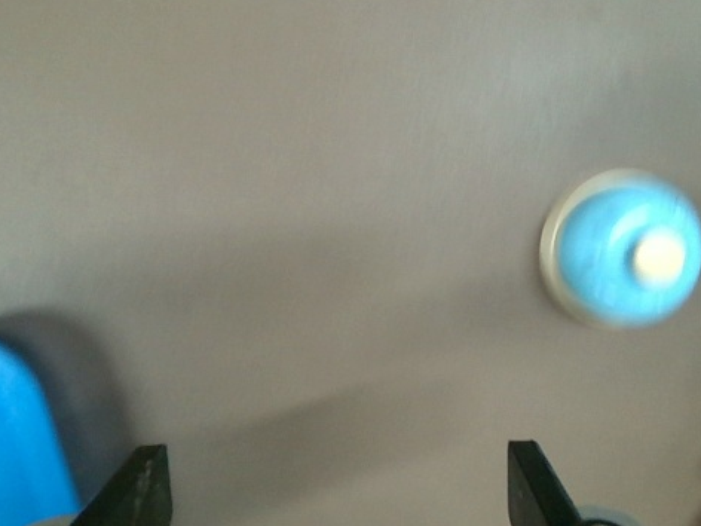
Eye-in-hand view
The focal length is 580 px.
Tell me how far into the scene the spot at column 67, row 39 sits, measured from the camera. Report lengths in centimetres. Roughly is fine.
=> The camera is 24 centimetres from the spot at column 67, row 39.
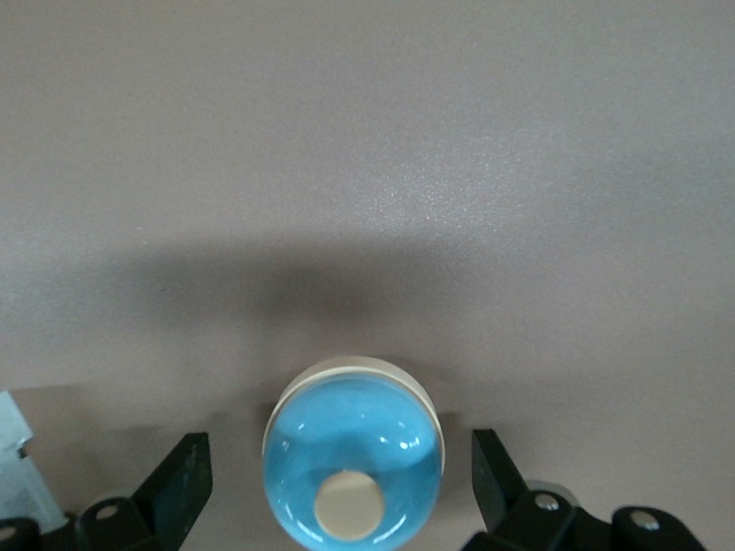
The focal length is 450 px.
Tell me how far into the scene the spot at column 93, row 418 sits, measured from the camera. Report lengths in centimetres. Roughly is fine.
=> The camera is 16 centimetres from the spot at column 93, row 418.
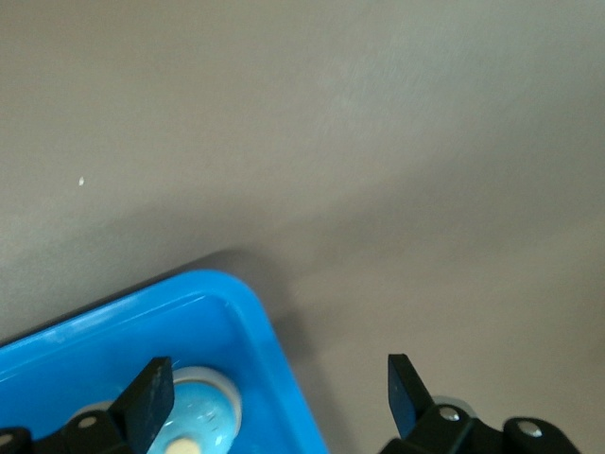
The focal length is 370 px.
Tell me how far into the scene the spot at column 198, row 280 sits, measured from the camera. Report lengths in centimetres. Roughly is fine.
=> The camera is 21 centimetres from the spot at column 198, row 280.
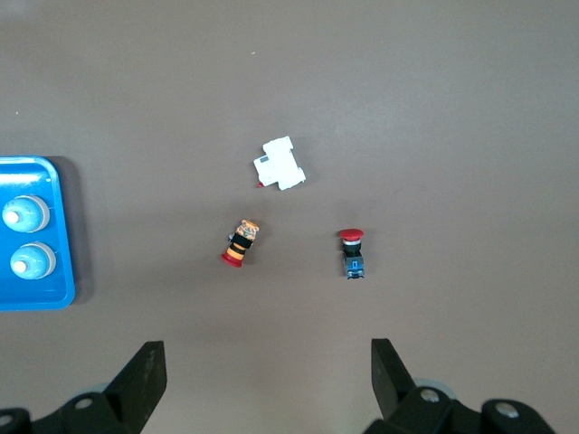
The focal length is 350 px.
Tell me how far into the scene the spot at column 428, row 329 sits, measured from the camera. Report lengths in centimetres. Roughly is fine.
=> The camera is 62 centimetres from the spot at column 428, row 329.
